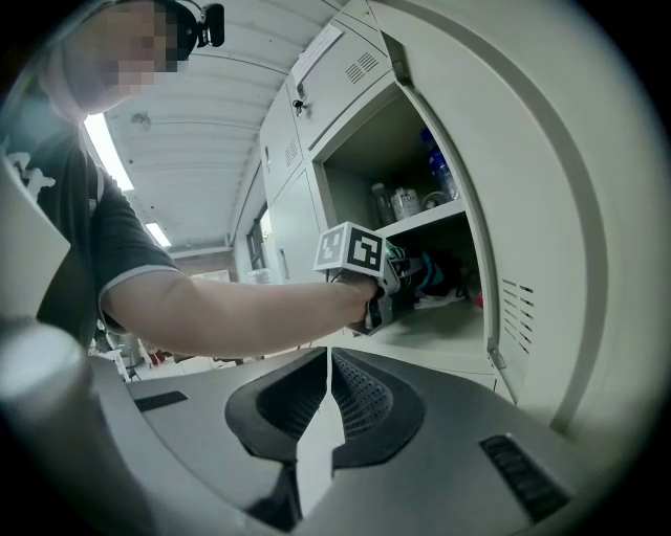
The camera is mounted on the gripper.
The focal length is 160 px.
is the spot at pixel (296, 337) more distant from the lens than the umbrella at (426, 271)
No.

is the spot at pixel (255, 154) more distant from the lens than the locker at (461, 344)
Yes.

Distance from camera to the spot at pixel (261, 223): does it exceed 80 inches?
Yes.

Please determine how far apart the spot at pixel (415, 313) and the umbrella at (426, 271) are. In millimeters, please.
134 millimeters.

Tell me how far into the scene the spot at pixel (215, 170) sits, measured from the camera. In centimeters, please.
175.5 centimeters.

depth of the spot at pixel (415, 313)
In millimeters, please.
372 millimeters.

